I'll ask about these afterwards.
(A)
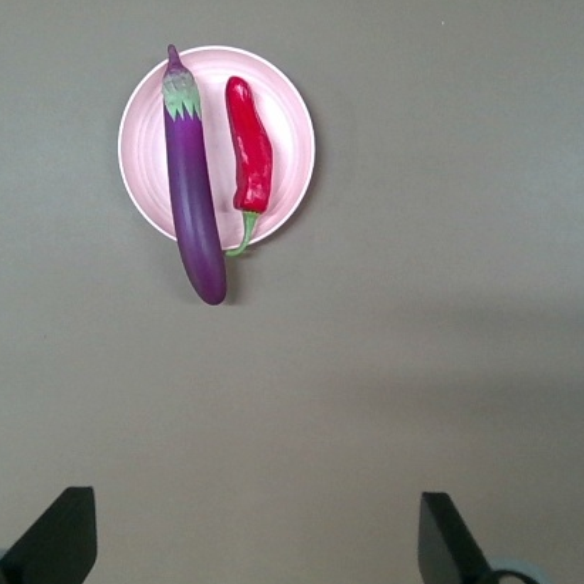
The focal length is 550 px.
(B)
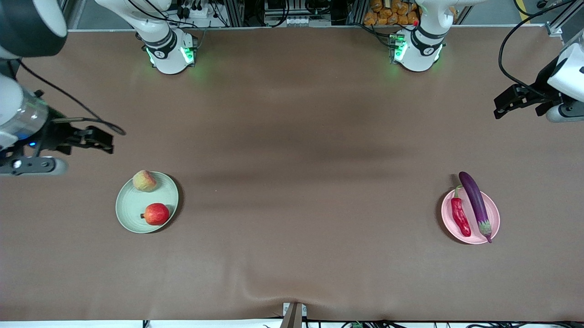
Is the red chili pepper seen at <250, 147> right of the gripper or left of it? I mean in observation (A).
Left

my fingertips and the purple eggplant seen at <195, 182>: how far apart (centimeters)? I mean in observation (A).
41.5 cm

